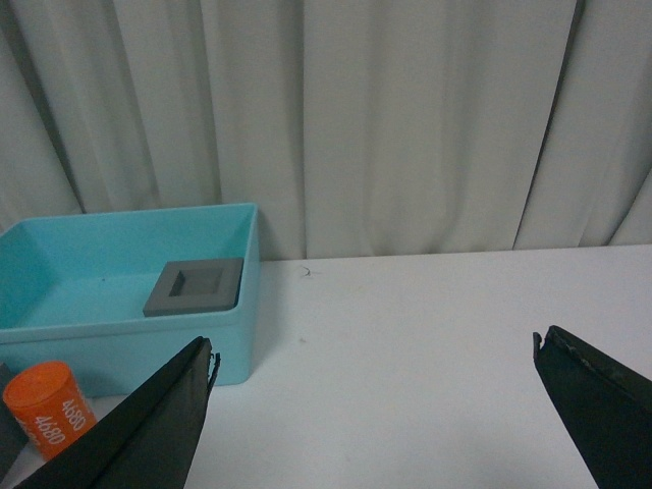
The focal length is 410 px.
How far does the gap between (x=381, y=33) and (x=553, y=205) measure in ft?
1.126

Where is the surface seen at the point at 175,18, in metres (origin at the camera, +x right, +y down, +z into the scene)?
(-0.165, -0.252, 0.439)

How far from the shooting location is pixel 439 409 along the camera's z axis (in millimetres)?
392

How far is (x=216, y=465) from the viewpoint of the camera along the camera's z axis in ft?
1.138

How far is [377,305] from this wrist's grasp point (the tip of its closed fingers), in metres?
0.434

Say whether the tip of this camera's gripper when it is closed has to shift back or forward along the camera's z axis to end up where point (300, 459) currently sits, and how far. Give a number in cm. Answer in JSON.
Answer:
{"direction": "forward", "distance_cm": 25.0}

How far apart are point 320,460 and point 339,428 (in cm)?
3.7

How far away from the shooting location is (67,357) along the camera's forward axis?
372 millimetres

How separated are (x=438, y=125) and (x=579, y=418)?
475mm

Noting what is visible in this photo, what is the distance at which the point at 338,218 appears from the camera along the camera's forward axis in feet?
1.915

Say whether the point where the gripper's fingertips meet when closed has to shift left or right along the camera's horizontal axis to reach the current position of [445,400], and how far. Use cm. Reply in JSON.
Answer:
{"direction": "right", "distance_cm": 11.0}

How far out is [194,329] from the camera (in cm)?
36.9

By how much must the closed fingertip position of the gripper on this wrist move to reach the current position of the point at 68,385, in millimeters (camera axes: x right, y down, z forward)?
(-219, 89, 228)

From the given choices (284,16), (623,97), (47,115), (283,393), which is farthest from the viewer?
(47,115)

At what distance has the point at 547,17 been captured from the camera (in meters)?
0.431

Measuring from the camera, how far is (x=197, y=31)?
0.454 metres

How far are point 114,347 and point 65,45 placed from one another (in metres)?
0.332

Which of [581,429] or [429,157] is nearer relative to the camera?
[581,429]

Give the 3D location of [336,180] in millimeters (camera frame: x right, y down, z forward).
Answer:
(14, -92, 545)

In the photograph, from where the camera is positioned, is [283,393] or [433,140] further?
[433,140]

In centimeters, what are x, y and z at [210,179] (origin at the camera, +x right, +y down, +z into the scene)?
(-15.9, -9.5, 55.4)

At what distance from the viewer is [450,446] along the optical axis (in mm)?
357

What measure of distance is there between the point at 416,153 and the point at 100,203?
17.48 inches

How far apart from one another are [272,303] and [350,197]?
17.9 centimetres

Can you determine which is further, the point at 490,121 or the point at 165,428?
the point at 490,121

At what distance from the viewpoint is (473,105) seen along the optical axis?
494 millimetres

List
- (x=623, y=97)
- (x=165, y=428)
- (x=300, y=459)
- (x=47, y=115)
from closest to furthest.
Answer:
(x=165, y=428)
(x=300, y=459)
(x=623, y=97)
(x=47, y=115)
